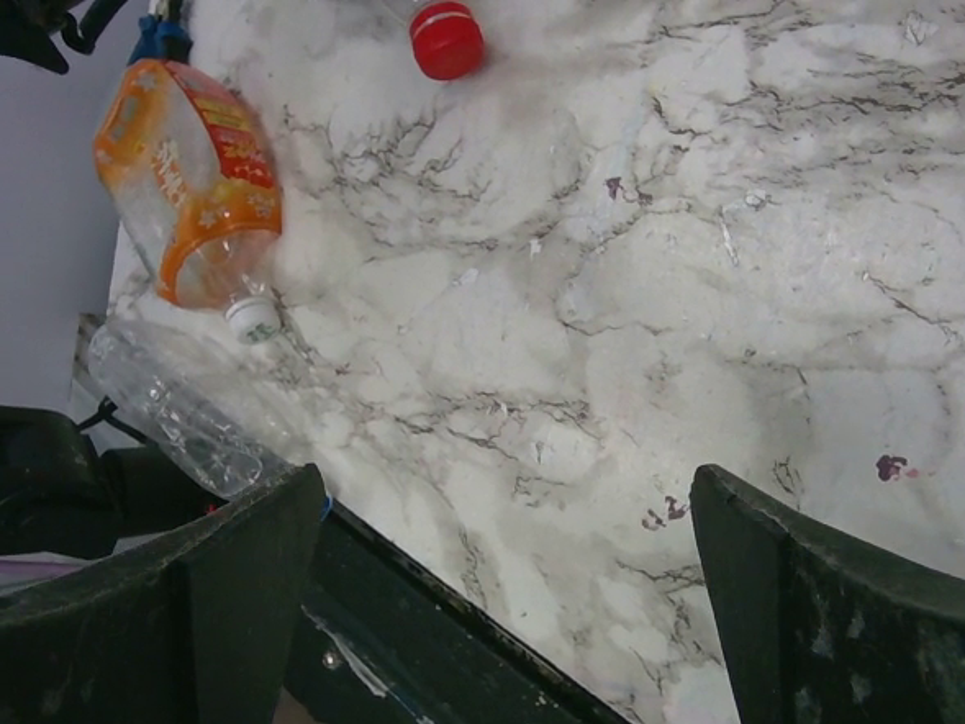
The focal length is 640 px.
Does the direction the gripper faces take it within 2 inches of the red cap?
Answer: yes
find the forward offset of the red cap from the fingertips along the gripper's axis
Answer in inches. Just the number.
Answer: 9.1
